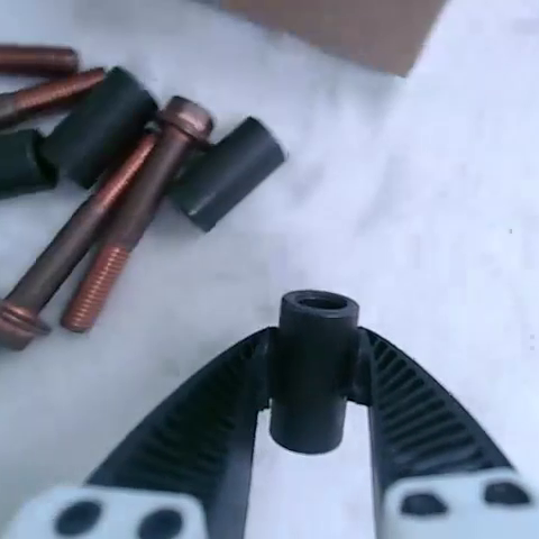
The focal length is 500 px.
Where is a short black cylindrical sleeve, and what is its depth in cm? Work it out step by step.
Location: (314, 372)
Endpoints: (300, 453), (326, 291)
Size in pixels = √((326 - 300)² + (453 - 291)²) = 164 px
True size ≈ 4.0 cm
Distance = focal length · true size / size in pixels = 500 · 4.0 / 164 = 12.2 cm
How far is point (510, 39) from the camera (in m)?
0.182
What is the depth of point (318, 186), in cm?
16.9
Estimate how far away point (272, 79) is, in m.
0.174
